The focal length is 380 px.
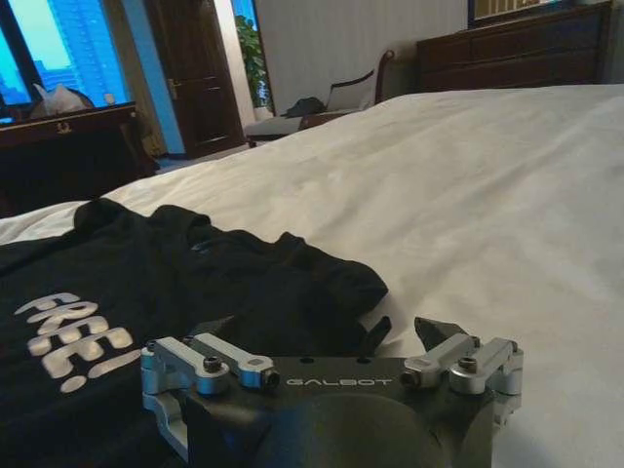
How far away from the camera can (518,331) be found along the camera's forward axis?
0.234m

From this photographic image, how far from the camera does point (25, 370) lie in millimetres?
269

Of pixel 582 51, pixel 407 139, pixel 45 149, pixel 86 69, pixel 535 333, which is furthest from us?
pixel 86 69

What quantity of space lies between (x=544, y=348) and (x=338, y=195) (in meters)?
0.338

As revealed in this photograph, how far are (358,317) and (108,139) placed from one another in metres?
3.522

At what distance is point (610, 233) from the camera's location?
0.308 metres

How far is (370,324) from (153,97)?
5109mm

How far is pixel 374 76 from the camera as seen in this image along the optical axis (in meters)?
2.870

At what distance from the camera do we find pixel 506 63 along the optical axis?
96.16 inches

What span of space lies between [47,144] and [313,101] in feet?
7.846

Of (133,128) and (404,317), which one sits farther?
(133,128)

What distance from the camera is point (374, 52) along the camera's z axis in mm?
3458

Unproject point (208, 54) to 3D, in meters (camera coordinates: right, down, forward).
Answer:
(-1.214, -2.239, 4.635)

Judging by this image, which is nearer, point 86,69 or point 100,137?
point 100,137

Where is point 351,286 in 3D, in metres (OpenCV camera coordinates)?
(0.036, 0.040, 0.312)

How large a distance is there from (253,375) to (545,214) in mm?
349

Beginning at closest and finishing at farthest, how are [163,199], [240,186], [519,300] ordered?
[519,300] → [240,186] → [163,199]

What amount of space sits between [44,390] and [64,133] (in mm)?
3134

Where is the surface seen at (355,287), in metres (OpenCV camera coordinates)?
(0.039, 0.041, 0.311)

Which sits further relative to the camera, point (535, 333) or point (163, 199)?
point (163, 199)

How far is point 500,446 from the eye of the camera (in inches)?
6.69

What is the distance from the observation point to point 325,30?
145.96 inches

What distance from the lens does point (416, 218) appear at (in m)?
0.419
